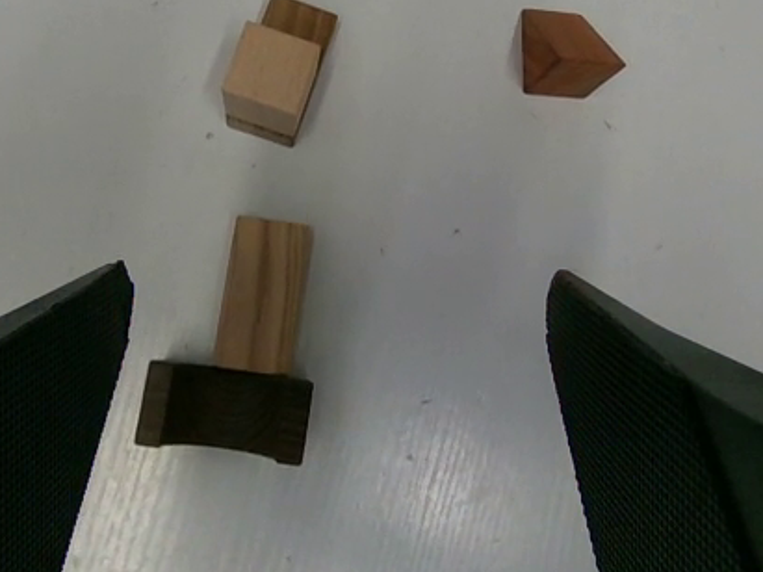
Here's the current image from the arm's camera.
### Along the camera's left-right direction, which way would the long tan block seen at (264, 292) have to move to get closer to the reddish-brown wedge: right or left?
right

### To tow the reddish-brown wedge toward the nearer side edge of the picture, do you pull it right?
yes

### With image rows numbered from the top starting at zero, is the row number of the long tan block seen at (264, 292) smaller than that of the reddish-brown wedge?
no

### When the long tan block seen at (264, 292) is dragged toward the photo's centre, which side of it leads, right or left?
right

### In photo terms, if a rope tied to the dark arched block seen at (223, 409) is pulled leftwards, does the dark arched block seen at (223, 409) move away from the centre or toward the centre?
away from the centre

